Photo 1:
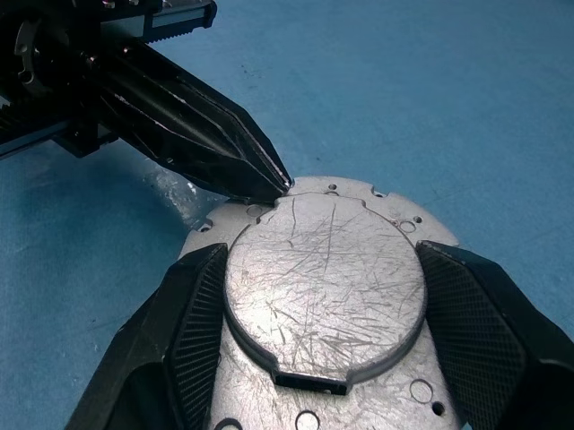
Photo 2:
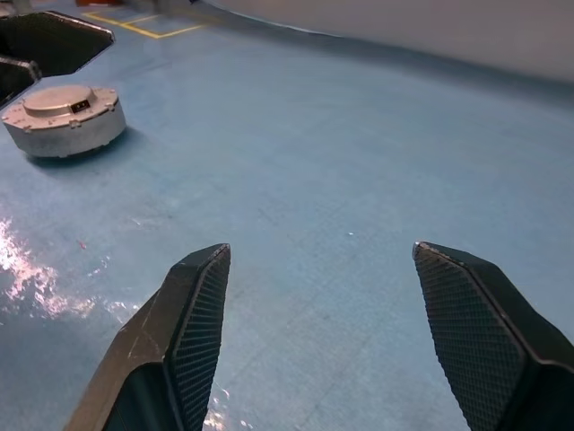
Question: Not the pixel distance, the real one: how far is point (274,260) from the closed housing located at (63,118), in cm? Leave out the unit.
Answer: 23.2

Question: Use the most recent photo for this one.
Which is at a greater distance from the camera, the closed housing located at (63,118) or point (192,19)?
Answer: point (192,19)

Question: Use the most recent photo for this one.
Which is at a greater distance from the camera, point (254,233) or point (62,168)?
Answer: point (62,168)

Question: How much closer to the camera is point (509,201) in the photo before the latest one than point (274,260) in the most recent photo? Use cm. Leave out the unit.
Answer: 3.5

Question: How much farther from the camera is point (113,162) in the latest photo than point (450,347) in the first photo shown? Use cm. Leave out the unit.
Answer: 23.4

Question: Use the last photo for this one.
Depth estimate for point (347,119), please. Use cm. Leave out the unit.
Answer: 36.3

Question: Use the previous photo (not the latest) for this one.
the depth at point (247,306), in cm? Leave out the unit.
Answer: 9.0

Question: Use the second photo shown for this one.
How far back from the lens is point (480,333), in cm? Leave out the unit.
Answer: 7.0

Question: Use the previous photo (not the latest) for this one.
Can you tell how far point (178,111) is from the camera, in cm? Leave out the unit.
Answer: 11.3

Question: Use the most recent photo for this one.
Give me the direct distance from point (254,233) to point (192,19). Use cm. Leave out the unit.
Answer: 76.3

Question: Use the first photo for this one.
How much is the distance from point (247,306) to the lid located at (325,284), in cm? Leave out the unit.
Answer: 2.1

